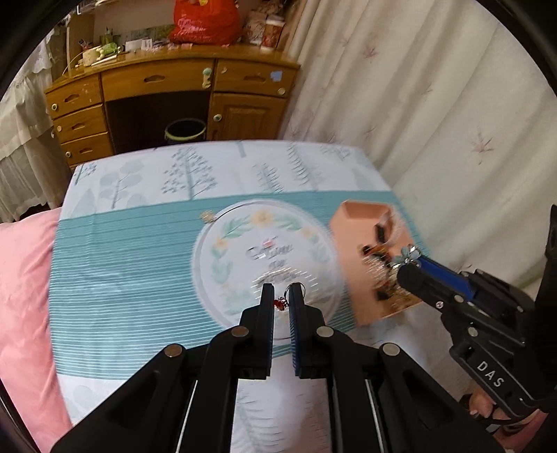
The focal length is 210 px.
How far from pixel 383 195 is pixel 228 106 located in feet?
2.44

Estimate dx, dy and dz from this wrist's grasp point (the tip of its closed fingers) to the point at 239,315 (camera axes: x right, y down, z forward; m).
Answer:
(-0.043, 0.055, 0.100)

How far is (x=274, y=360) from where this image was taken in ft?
0.70

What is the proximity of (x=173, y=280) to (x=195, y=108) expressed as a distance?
1.13 m

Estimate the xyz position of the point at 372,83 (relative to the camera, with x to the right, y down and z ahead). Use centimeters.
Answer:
(26.6, -43.0, 44.7)

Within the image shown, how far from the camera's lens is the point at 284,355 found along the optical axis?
0.718ft

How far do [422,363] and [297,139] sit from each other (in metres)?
0.85

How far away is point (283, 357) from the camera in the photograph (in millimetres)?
217

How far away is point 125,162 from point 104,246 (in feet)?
0.55

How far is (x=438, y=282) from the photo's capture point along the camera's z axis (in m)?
0.10

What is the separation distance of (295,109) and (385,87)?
1.504 feet

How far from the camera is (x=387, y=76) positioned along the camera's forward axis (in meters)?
0.39

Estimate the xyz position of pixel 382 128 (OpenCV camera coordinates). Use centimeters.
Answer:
(27.6, -28.4, 46.6)

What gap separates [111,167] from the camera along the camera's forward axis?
281 millimetres

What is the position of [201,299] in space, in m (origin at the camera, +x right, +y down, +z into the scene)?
(-0.087, 0.072, 0.228)

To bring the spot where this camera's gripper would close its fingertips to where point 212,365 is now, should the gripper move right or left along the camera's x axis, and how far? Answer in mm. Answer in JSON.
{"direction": "left", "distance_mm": 22}

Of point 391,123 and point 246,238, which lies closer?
point 246,238

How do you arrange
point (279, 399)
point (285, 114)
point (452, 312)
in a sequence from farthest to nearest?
point (285, 114) > point (279, 399) > point (452, 312)

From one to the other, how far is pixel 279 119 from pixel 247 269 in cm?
88.3

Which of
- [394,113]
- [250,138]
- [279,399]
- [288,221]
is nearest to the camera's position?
[279,399]

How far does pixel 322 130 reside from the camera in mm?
653

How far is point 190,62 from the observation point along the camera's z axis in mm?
561

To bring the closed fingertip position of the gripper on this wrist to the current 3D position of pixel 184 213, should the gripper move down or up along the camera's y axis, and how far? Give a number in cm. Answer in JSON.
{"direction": "up", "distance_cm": 6.7}

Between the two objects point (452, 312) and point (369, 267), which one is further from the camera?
point (369, 267)

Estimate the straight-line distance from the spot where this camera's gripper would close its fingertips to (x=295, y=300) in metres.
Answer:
0.03

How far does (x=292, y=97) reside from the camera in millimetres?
807
